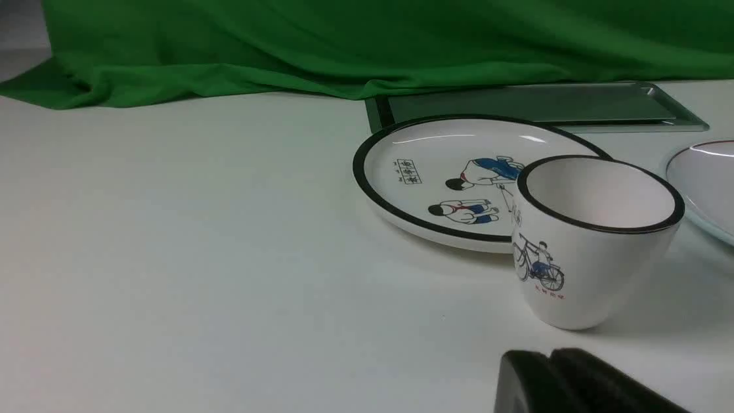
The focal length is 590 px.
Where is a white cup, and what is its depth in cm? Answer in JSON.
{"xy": [589, 262], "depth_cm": 27.8}
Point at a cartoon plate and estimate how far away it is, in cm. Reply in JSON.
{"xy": [438, 148], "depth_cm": 49.0}
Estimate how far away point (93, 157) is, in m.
0.510
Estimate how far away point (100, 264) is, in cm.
38.4
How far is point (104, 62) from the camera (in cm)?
60.7
